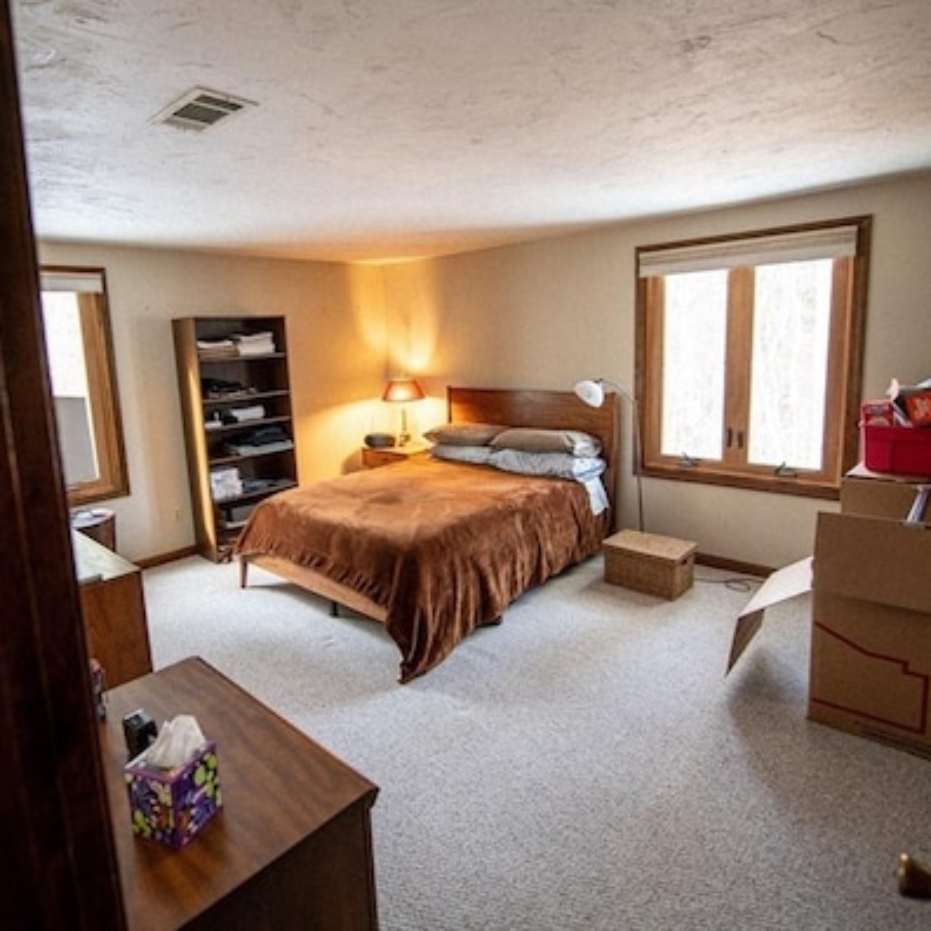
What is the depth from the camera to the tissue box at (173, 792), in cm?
104.0
